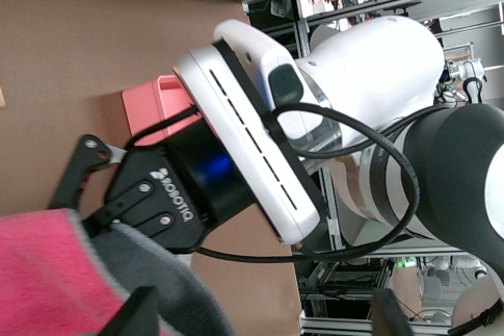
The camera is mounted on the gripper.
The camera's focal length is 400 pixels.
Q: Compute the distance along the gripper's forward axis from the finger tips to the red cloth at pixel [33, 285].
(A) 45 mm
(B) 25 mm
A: A
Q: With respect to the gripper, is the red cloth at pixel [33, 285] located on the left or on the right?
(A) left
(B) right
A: A
